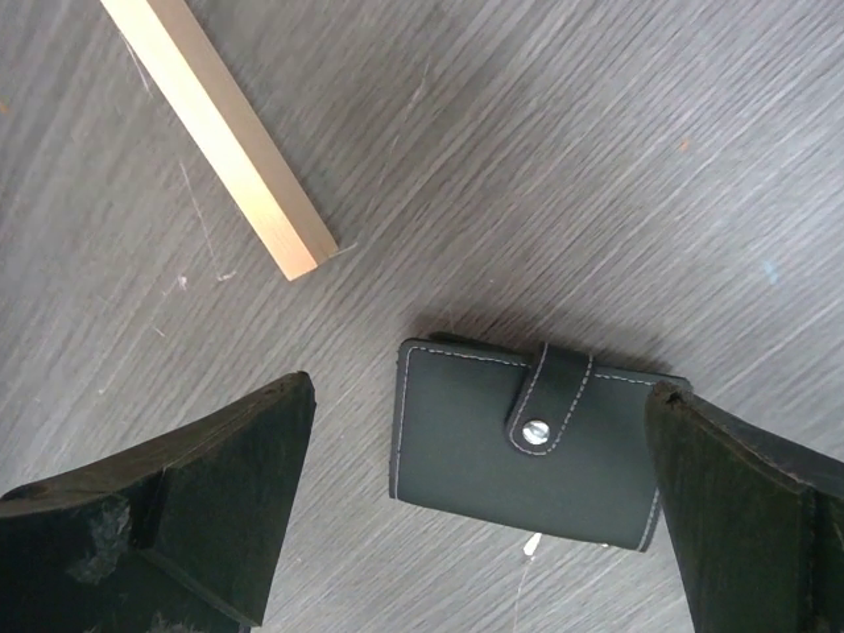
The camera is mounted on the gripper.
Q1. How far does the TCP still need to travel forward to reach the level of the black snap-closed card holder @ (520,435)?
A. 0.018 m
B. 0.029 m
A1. A

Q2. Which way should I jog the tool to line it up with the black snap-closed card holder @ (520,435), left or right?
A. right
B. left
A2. A

